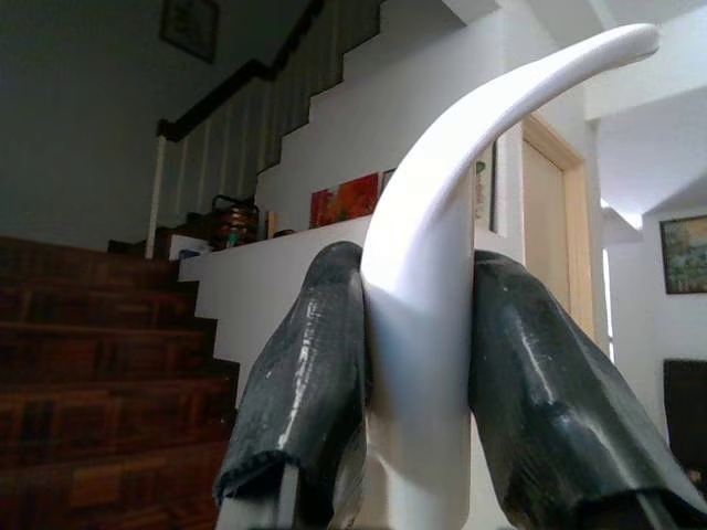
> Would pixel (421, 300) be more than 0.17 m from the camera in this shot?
no
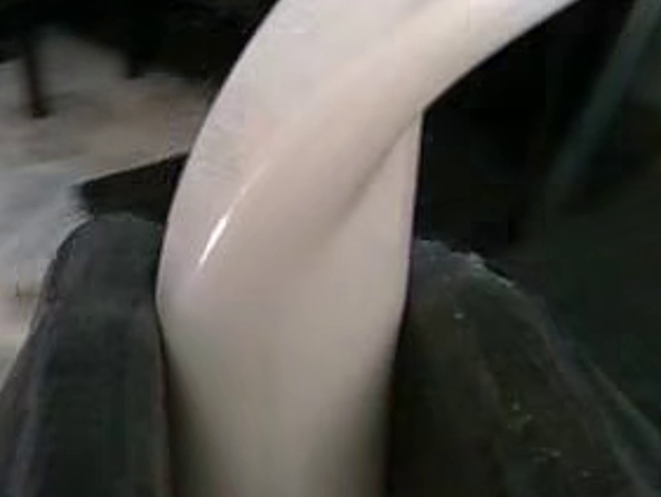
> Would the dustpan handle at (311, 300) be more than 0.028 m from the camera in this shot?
yes
